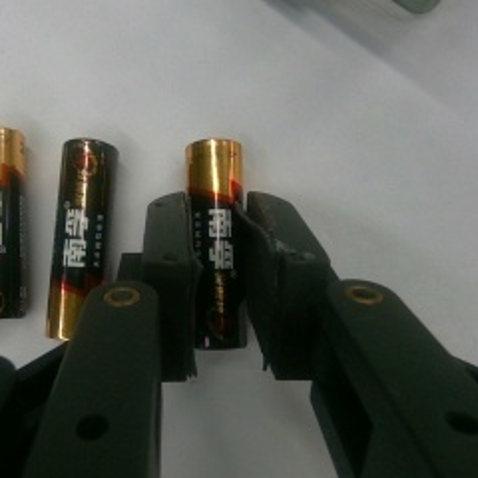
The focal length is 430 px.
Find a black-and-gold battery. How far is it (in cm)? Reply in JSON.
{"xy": [212, 154], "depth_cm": 9.5}
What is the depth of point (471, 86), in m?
0.11
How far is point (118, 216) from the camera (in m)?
0.12
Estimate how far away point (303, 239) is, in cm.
8.0
